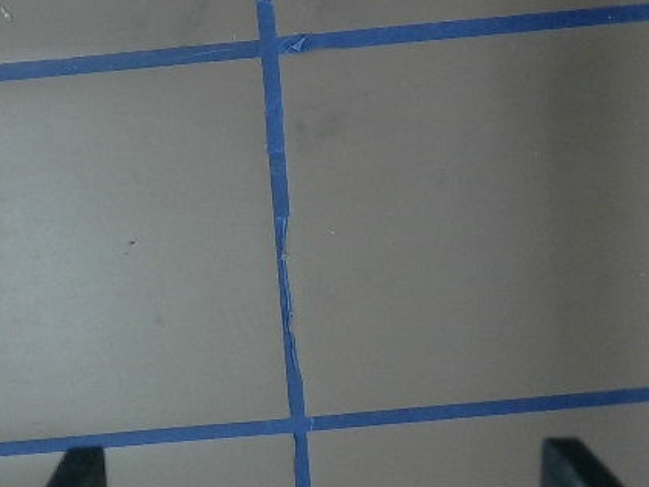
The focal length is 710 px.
distance from the point at (191, 352) to the point at (323, 412) (mm): 95
the point at (394, 31) depth estimate (mm): 413
est. distance the point at (339, 334) to the point at (394, 31) (mm): 190
depth reading for the point at (362, 23) (mm): 410
